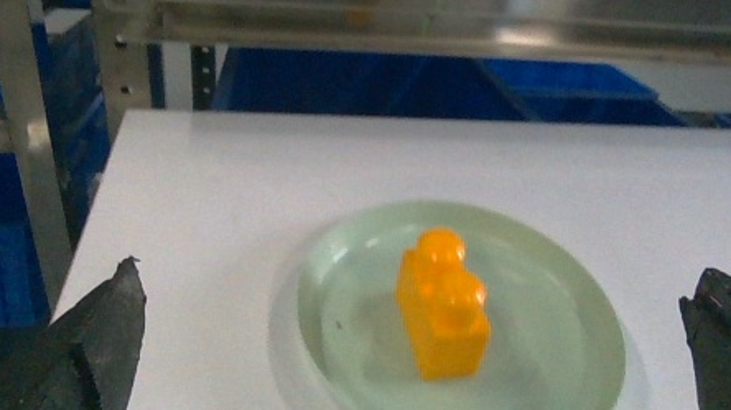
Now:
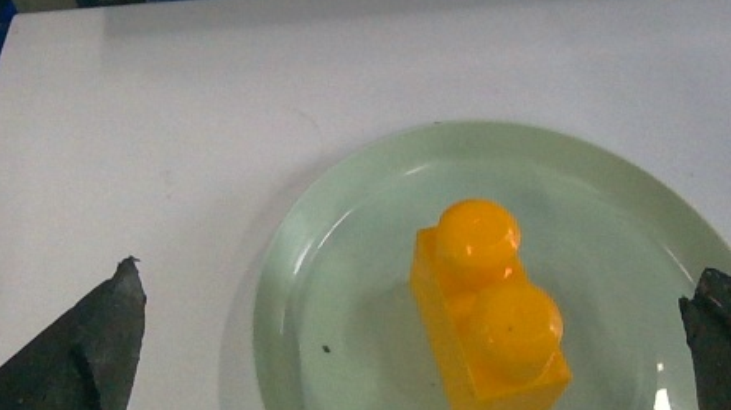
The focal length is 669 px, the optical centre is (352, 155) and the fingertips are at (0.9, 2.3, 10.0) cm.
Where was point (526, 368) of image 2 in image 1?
[463, 314]
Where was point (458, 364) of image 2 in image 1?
[423, 322]
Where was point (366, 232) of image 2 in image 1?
[368, 263]
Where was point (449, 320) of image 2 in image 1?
[419, 299]
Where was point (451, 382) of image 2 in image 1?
[418, 340]
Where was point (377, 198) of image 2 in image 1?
[376, 242]
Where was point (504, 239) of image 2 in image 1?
[455, 251]
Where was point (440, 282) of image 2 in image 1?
[416, 276]
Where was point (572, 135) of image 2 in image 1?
[505, 215]
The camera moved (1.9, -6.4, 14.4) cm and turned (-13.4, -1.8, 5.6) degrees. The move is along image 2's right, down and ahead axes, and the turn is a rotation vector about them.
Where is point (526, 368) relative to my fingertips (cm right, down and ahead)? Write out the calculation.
Same point in image 1: (463, 314)
Lens distortion: small
Without the rotation = (463, 314) rotated by (13.4, 1.8, -5.6) degrees = (489, 143)
Disparity in y = 143 - 368 = -225 px
Pixels from centre = 143 - 155 = -12 px
Depth = (focal length · move down - pixels from centre · move ahead) / disparity = (669 · (-6.4) - (-12) · 14.4) / (-225) = (-4281.6 - (-172.8)) / (-225) = -4108.8 / (-225) = 18.3 cm
Right of the camera = (x - centre x) · depth / focal length = (526 - 352) · 18.3 / 669 = 4.8 cm
Down from the camera = (y - centre y) · depth / focal length = (368 - 155) · 18.3 / 669 = 5.8 cm
From the fingertips = (right, down, depth) - fingertips = (4.8, 5.8, 18.3) - (0.9, 2.3, 10.0) = (3.9, 3.5, 8.3) cm
Would closing now pinch that exact spot? no
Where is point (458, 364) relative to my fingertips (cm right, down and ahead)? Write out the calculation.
Same point in image 1: (423, 322)
Lens distortion: small
Without the rotation = (423, 322) rotated by (13.4, 1.8, -5.6) degrees = (450, 154)
Disparity in y = 154 - 364 = -210 px
Pixels from centre = 154 - 155 = -1 px
Depth = (focal length · move down - pixels from centre · move ahead) / disparity = (669 · (-6.4) - (-1) · 14.4) / (-210) = (-4281.6 - (-14.4)) / (-210) = -4267.2 / (-210) = 20.3 cm
Right of the camera = (x - centre x) · depth / focal length = (458 - 352) · 20.3 / 669 = 3.2 cm
Down from the camera = (y - centre y) · depth / focal length = (364 - 155) · 20.3 / 669 = 6.3 cm
From the fingertips = (right, down, depth) - fingertips = (3.2, 6.3, 20.3) - (0.9, 2.3, 10.0) = (2.3, 4.0, 10.3) cm
Would closing now pinch that exact spot? no
